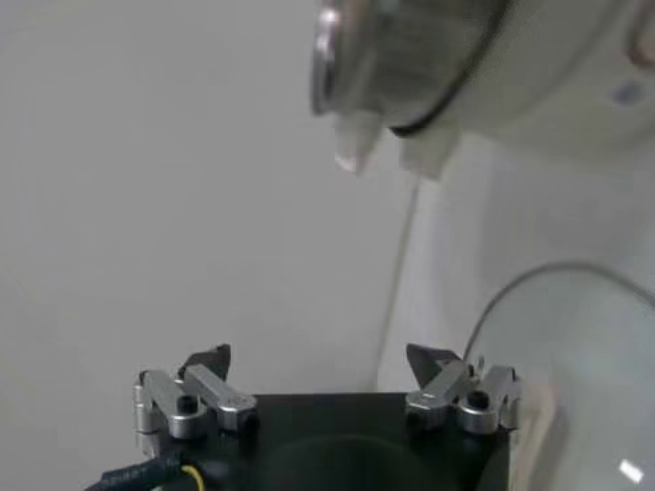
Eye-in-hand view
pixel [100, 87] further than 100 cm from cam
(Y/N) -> N.
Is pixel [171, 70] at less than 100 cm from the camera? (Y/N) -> Y.
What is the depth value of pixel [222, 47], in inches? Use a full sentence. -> Measured from the camera, pixel [222, 47] is 24.3 in away.
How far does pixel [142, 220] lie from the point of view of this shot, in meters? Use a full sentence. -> The distance between the lens and pixel [142, 220] is 0.653 m.
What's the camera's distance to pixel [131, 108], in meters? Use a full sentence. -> The distance between the lens and pixel [131, 108] is 0.615 m.
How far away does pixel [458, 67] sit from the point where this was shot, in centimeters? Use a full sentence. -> Pixel [458, 67] sits 25.3 cm from the camera.
